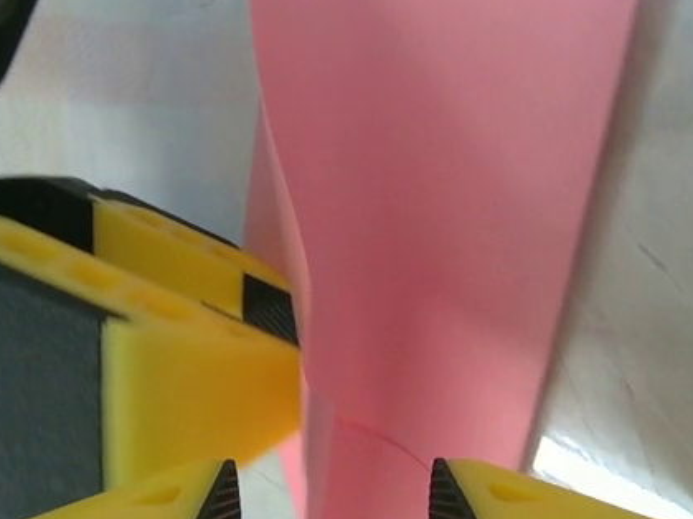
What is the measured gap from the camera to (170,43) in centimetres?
19.4

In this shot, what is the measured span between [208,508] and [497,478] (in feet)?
0.12

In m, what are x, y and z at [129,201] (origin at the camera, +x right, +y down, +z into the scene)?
(-0.056, -0.015, 0.165)

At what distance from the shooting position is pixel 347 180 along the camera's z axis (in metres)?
0.14

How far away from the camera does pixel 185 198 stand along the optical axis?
7.74 inches

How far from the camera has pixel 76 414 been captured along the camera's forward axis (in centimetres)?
9.2

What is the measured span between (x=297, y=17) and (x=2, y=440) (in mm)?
107

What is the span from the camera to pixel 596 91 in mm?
99

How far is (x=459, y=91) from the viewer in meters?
0.12

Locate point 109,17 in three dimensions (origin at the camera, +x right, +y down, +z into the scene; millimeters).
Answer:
(-84, -86, 225)

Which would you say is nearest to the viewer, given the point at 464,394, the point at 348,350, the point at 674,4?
the point at 674,4

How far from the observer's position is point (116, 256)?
0.493 feet

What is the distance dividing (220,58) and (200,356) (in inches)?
4.09

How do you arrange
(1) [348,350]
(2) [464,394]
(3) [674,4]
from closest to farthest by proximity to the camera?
(3) [674,4], (2) [464,394], (1) [348,350]

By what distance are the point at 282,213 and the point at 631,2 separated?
9.2 centimetres

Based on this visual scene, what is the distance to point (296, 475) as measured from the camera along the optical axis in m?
0.17

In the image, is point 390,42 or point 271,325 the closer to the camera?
point 390,42

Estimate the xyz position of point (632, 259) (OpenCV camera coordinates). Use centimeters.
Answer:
(4.3, 0.0, 9.8)

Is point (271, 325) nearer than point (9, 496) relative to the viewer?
No

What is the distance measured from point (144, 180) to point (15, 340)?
0.437 feet

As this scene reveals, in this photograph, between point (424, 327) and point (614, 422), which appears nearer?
point (614, 422)

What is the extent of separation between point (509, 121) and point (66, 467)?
0.09 meters

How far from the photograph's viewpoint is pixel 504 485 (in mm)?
81
